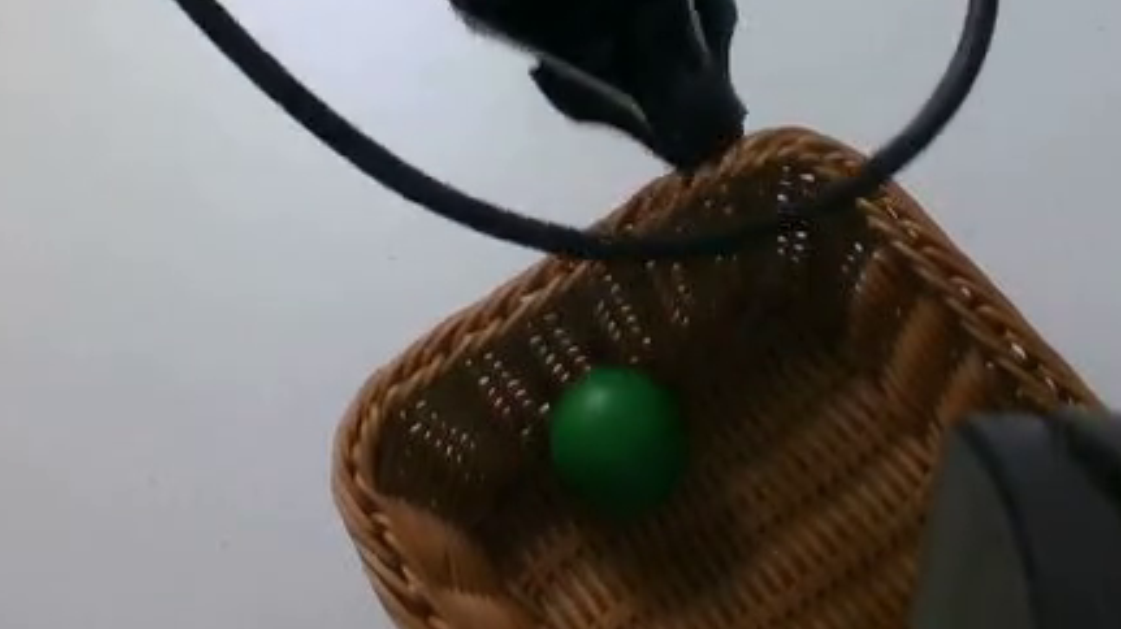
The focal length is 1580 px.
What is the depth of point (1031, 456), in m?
0.11
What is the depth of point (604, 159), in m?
0.58
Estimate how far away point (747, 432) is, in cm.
51.2
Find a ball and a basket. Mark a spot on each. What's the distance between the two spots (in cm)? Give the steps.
Ball: at (612, 435), depth ~ 50.0 cm
Basket: at (446, 495), depth ~ 50.5 cm
Gap across the image ~ 5.6 cm
Depth gap = 50.5 - 50.0 = 0.5 cm
Total distance = sqrt(gap across the image**2 + depth gap**2) = sqrt(5.6**2 + 0.5**2) = 5.6 cm
